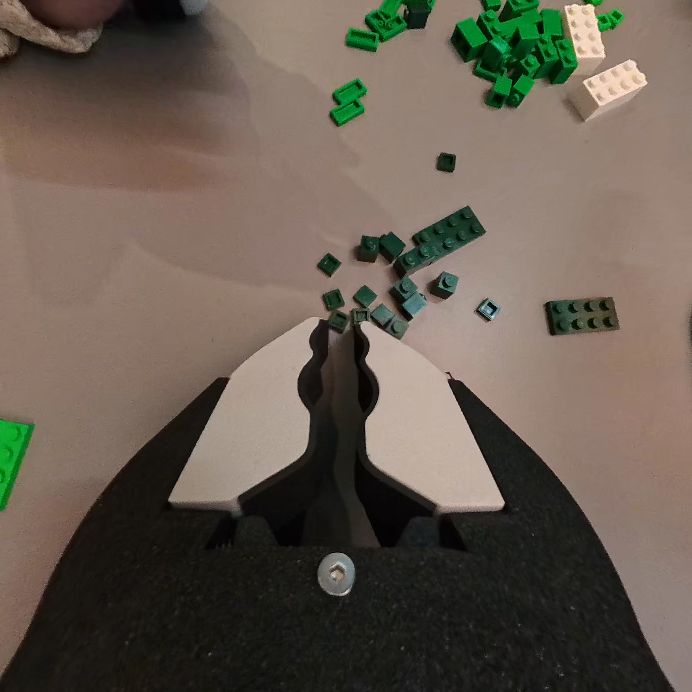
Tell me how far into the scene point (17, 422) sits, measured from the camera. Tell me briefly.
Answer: 12.7 cm or so.
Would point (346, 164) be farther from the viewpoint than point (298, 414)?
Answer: Yep
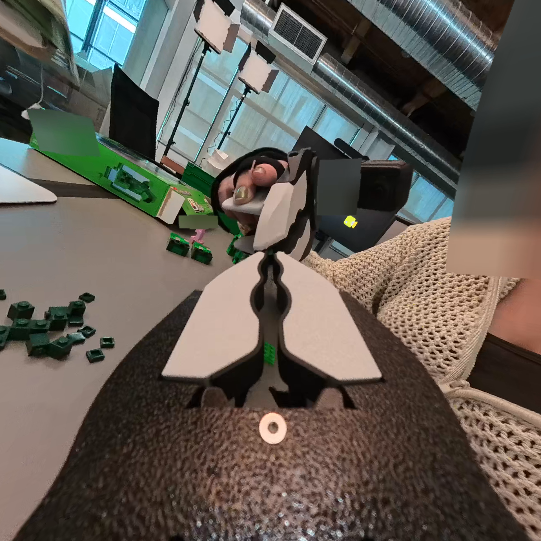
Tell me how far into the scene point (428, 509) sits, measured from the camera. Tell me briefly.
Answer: 3.9 cm or so.
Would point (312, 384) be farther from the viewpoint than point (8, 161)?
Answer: Nope
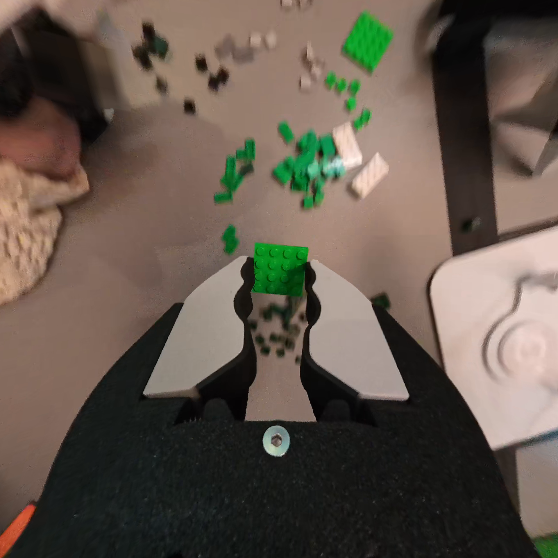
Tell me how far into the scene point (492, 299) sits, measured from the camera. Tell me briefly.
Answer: 23.7 cm or so.
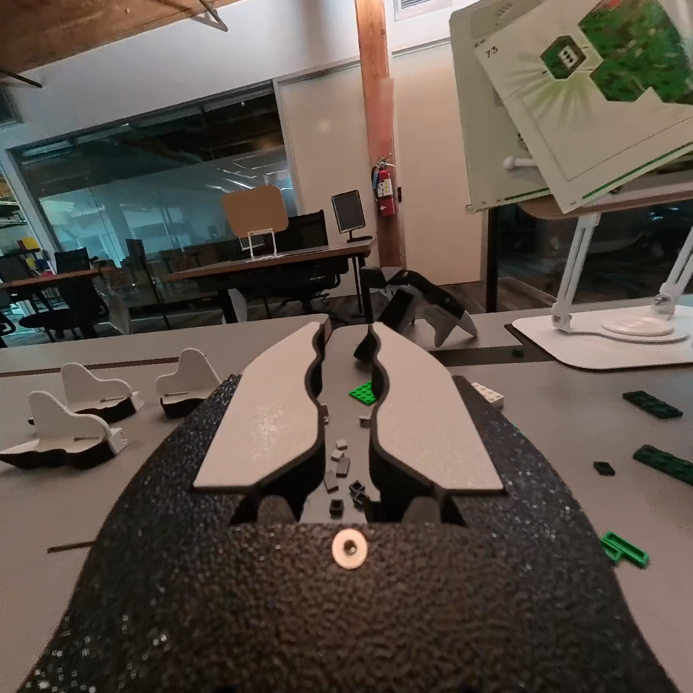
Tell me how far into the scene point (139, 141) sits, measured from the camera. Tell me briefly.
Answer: 364.4 cm or so.
